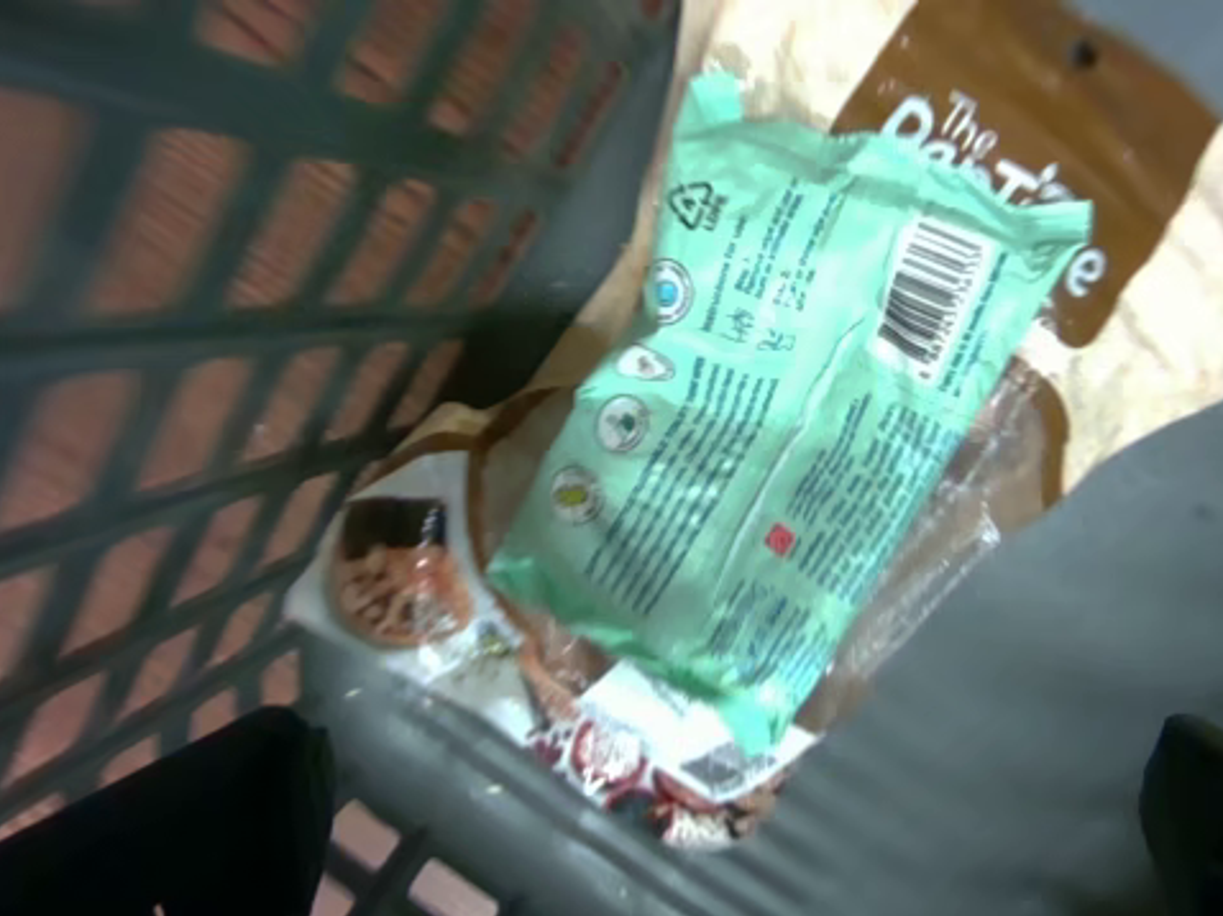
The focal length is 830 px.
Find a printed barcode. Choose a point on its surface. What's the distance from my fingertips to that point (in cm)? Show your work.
Where the fingertips would meet: at (708, 757), depth ≈ 9.5 cm
Printed barcode: at (937, 252), depth ≈ 15.6 cm
Forward = object depth - fingertip depth = 15.6 - 9.5 = 6.1 cm
Right of the fingertips ≈ 4.3 cm
Down from the fingertips ≈ -7.3 cm
Distance = sqrt(forward^2 + right^2 + down^2) = sqrt(6.1^2 + 4.3^2 + (-7.3)^2) = 10.4 cm
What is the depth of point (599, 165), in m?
0.195
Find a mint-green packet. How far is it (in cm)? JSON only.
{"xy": [848, 280], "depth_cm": 15.8}
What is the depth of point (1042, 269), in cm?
15.6
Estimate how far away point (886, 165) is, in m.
0.160
